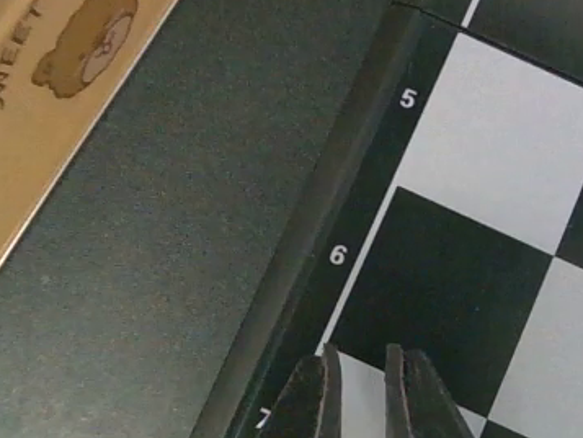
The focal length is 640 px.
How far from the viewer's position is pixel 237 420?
0.117 meters

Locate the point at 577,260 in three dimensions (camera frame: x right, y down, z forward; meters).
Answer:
(0.052, 0.008, 0.114)

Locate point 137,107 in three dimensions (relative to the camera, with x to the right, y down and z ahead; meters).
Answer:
(-0.032, -0.023, 0.135)

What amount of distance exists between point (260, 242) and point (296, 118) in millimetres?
27

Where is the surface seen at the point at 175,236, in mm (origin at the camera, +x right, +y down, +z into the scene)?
(-23, 3, 133)

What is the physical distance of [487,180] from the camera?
4.54 inches

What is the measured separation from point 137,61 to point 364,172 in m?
0.055

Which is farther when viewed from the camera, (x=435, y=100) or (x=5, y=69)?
(x=435, y=100)

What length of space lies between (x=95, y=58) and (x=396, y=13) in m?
0.057

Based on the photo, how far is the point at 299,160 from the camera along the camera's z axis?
0.434 ft

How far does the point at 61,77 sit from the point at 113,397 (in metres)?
0.063

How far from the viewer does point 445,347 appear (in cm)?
11.5

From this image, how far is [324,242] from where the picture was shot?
0.383ft

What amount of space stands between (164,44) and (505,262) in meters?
0.082

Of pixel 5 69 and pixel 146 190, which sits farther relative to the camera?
pixel 146 190

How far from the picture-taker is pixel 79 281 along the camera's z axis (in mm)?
134

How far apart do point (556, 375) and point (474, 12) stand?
69 mm

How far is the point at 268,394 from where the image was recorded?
0.382 ft

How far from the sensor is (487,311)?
0.376 feet

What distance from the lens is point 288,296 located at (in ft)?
0.384
